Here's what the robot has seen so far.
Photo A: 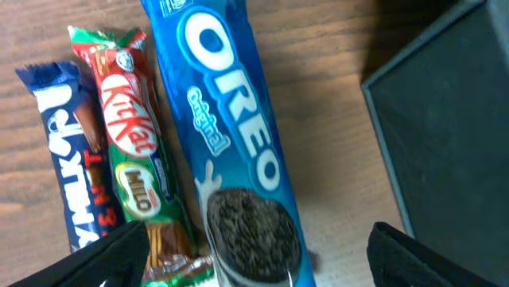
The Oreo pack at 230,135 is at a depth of 11 cm.
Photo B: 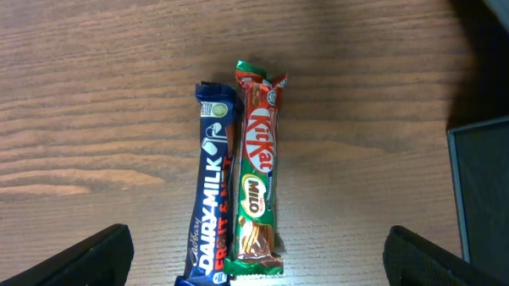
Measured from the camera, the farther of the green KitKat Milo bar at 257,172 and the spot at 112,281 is the green KitKat Milo bar at 257,172.
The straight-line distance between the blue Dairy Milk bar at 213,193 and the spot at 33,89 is 18 cm.
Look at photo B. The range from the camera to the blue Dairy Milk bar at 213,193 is 17 cm.
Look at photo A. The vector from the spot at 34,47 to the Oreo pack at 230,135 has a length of 14 cm.
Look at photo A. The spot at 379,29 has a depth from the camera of 16 cm.
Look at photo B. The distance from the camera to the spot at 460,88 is 19 cm.
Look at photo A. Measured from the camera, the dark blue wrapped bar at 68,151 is 12 cm away.
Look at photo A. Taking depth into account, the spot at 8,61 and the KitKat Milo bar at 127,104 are 9 cm apart.
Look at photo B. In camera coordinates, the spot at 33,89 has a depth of 22 cm.
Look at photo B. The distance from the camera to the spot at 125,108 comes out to 21 cm.
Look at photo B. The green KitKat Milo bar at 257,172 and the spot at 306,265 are 8 cm apart.
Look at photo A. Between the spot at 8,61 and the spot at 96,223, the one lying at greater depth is the spot at 8,61.
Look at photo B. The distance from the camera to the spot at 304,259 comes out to 19 cm.
